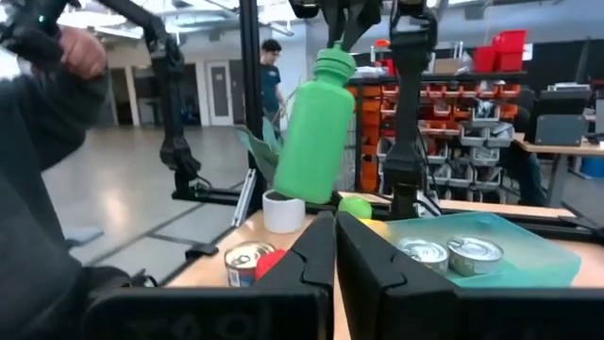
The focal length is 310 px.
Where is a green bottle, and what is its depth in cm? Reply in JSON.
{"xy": [324, 104], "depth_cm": 35.7}
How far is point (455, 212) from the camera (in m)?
0.706
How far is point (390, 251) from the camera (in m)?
0.073
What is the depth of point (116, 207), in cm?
320.5
